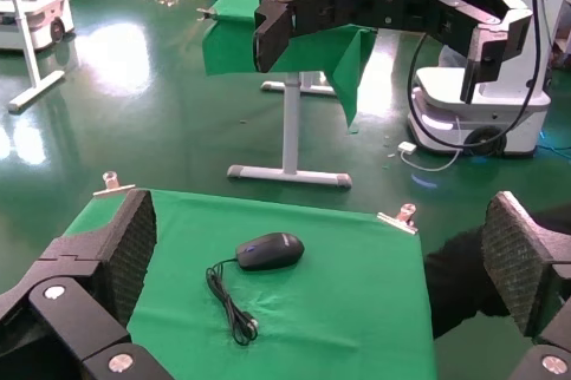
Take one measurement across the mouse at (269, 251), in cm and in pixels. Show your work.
True size ≈ 10.1 cm
Endpoints: (237, 255), (303, 247)
Size in the image = sqrt((303 - 237)^2 + (255 - 247)^2) = 66 px
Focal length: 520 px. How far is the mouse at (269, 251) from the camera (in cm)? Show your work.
Depth = focal length * true size / size in the image = 520 * 10.1 / 66 = 79.6 cm
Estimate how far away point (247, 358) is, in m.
0.64
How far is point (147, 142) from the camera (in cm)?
234.3
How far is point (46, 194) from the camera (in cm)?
197.5
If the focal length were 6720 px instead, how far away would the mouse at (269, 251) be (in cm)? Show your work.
Depth = focal length * true size / size in the image = 6720 * 10.1 / 66 = 1028.4 cm
